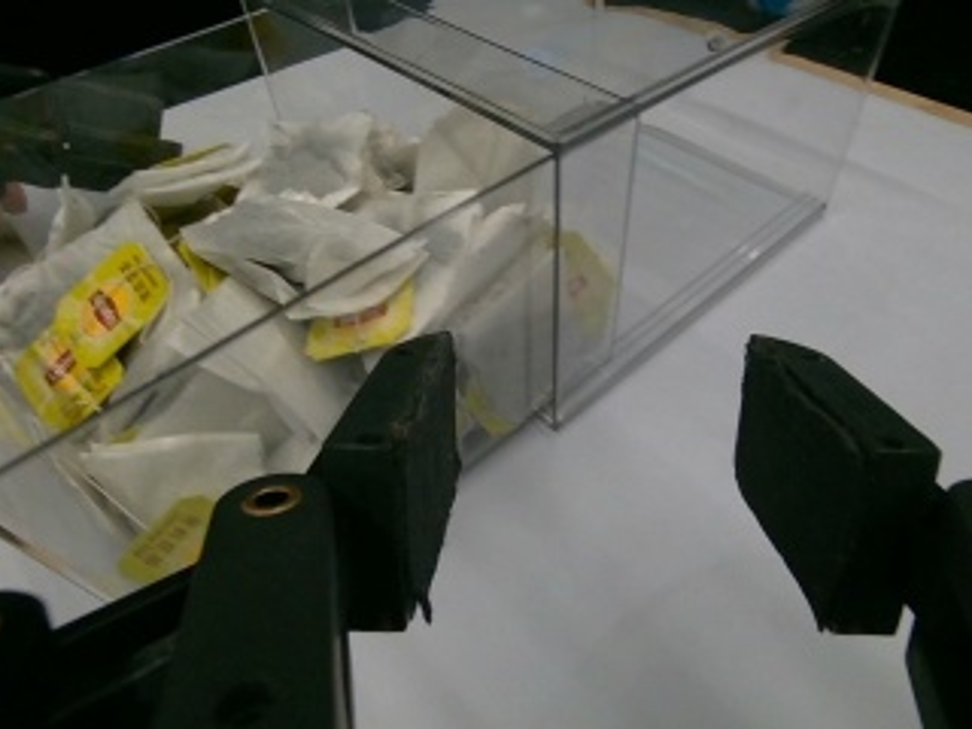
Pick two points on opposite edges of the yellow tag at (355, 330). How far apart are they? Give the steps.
Real size ~ 2.7 cm
Opposite edges: (307, 351), (410, 307)
Size in the image = sqrt((410 - 307)**2 + (351 - 307)**2) = 112 px
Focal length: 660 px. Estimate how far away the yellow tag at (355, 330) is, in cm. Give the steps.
Distance = focal length * real size / size in the image = 660 * 2.7 / 112 = 15.9 cm
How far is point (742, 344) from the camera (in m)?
0.260
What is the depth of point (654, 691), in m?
0.175
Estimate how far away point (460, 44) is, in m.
0.208
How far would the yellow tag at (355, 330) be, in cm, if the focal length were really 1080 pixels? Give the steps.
Distance = focal length * real size / size in the image = 1080 * 2.7 / 112 = 26.0 cm
